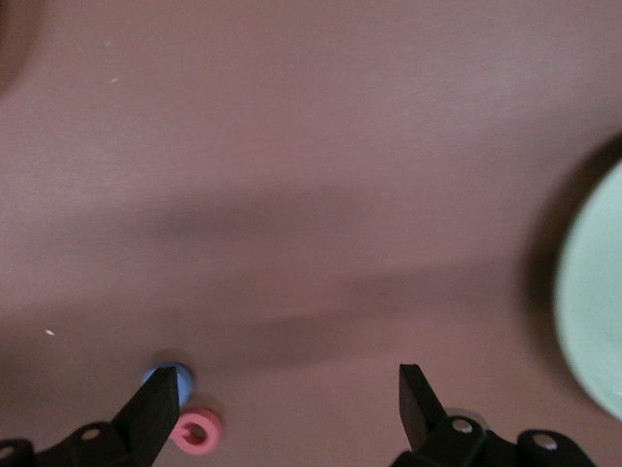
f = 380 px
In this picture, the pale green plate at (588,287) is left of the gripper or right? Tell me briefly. I'd say right.
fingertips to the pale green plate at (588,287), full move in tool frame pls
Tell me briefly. You'd move 6.9 inches right, 0.9 inches up and 2.3 inches forward.
